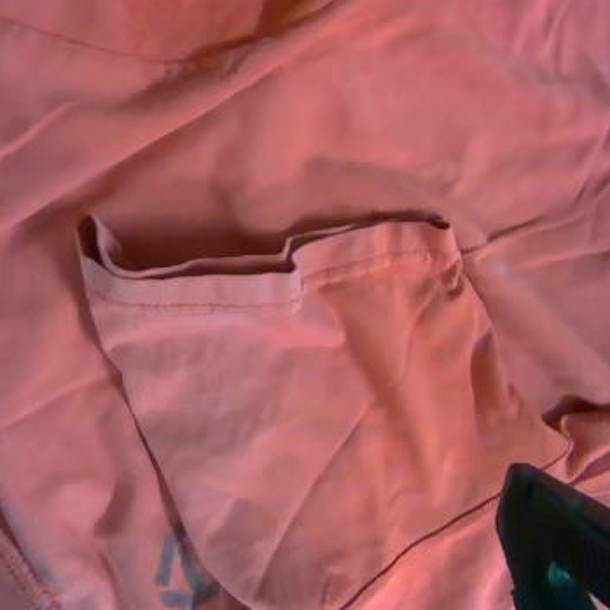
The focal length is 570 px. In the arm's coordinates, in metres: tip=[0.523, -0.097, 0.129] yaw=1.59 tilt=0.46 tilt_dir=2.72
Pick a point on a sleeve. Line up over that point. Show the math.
Sleeve: pixel (270, 385)
Where the gripper would land: (164, 366)
Offset right in the picture ≈ 0.044 m
Offset up in the picture ≈ -0.010 m
Picture right, in the arm's axes = (cos(yaw), sin(yaw)) = (cos(1.59), sin(1.59)) = (-0.019, 1.000)
Picture up, in the arm's axes = (-sin(yaw), cos(yaw)) = (-1.000, -0.019)
Move = offset right · picture right + offset up · picture up = 0.044 · (-0.019, 1.000) + (-0.010) · (-1.000, -0.019) = (0.009, 0.044) m
New position = tip + move = (0.523, -0.097) + (0.009, 0.044) = (0.532, -0.053) m
Length of the move = √(0.009² + 0.044²) = 0.045 m
Lined up already (within 0.02 m)? 0.045 ≥ 0.02, so no
